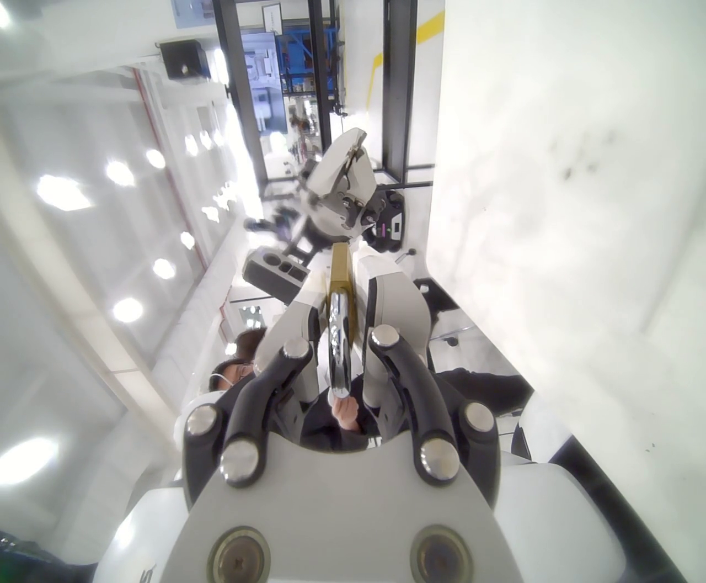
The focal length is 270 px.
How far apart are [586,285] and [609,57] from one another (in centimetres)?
18.8

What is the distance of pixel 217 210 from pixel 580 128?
20.327 feet

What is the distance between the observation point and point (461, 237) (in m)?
0.440

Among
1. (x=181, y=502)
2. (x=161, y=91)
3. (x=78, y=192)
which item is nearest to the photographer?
(x=181, y=502)

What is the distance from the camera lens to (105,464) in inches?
134.60

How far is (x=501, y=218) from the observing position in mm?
339

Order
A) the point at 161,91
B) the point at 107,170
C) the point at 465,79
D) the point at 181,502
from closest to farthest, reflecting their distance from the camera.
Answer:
the point at 181,502
the point at 465,79
the point at 107,170
the point at 161,91

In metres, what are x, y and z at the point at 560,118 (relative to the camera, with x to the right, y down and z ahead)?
(0.195, -0.155, 0.237)

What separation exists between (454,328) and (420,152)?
1178 mm

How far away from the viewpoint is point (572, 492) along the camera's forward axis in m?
0.309

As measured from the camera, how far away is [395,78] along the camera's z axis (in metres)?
1.110

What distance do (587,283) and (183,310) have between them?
18.974ft

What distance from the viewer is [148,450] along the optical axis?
393.7 centimetres

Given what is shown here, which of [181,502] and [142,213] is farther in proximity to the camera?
[142,213]

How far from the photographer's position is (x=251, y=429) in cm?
6.4

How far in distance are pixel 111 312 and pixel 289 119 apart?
12.580 feet

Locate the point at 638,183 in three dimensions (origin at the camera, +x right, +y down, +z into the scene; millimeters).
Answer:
(213, -74, 183)

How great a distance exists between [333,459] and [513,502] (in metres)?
0.389

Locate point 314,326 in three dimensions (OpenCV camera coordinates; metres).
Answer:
(-0.014, 0.016, 0.098)

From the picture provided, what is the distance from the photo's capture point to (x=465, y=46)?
1.152 feet

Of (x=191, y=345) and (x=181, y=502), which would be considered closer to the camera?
(x=181, y=502)

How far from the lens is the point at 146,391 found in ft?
12.468

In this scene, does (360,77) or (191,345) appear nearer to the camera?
(360,77)
